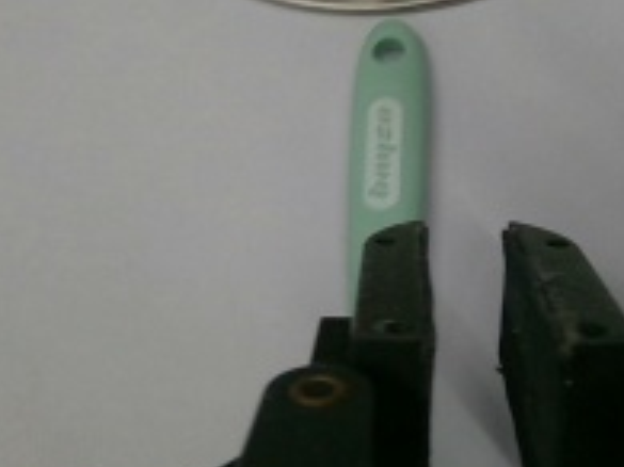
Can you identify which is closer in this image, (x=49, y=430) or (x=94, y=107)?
(x=49, y=430)

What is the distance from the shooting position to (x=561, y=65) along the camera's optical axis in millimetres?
145

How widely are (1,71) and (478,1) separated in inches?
4.65

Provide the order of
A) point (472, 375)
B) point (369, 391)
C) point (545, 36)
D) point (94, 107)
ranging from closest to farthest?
1. point (369, 391)
2. point (472, 375)
3. point (545, 36)
4. point (94, 107)

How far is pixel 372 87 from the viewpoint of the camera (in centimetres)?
15.0

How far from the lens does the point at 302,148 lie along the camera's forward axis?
0.154m

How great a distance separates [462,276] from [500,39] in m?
0.056

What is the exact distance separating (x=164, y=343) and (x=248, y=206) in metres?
0.033

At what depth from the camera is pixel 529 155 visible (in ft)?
0.460

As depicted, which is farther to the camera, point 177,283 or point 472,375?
point 177,283

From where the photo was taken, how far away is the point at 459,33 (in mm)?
154

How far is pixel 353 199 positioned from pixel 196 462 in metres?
0.059

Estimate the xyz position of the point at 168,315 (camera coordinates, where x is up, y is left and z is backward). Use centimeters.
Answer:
(-1.7, 2.9, -14.8)

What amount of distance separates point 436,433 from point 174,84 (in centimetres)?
10.0

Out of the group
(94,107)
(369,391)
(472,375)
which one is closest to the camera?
(369,391)

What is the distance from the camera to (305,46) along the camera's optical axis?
0.535 feet

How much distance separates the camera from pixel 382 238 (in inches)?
3.74

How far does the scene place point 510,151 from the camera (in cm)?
14.2

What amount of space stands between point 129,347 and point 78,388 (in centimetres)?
1.3

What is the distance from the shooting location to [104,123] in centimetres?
16.9

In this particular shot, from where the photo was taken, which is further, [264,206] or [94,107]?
[94,107]

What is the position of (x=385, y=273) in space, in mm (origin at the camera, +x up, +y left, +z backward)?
(-5, -9, -86)

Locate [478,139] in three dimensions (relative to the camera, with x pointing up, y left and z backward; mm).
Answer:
(20, -36, -144)
